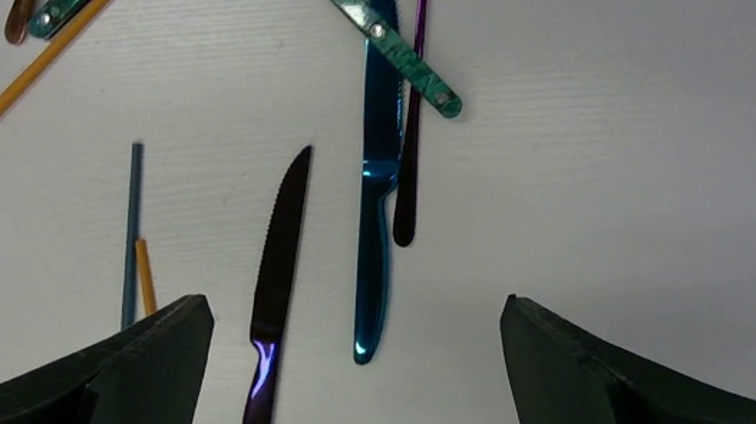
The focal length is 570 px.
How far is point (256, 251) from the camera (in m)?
0.315
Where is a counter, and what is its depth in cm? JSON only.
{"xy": [644, 103], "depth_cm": 27.7}
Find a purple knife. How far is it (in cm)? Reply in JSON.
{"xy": [274, 304], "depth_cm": 31.8}
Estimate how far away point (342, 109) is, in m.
0.295
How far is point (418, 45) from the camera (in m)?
0.283
